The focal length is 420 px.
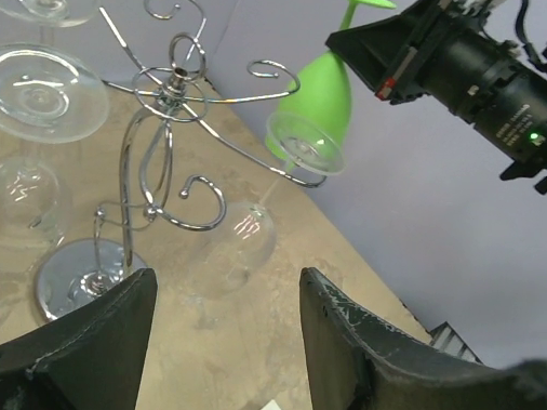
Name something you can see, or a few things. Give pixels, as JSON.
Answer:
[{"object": "rack", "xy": [164, 159]}, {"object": "green glass", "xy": [321, 94]}]

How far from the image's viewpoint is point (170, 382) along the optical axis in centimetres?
49.2

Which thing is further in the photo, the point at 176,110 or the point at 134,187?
the point at 134,187

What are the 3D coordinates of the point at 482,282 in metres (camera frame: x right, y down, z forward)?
(0.349, 0.130, 0.717)

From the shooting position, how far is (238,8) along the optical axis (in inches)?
34.32

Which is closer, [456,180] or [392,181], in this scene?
[456,180]

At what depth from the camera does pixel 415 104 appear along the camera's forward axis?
2.295 ft

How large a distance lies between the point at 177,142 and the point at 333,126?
0.426 metres

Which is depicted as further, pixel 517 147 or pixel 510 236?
pixel 510 236

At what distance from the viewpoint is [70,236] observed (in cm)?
54.3

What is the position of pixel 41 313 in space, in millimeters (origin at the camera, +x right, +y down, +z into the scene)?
(-264, 123, 461)

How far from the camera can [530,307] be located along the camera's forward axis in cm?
68.1

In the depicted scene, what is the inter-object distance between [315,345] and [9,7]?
26.4 centimetres

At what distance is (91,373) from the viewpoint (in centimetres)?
8.3

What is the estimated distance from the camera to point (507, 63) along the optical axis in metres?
0.311

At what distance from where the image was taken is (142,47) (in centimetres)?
78.6

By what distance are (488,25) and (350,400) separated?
679 millimetres

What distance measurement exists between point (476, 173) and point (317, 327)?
2.117ft
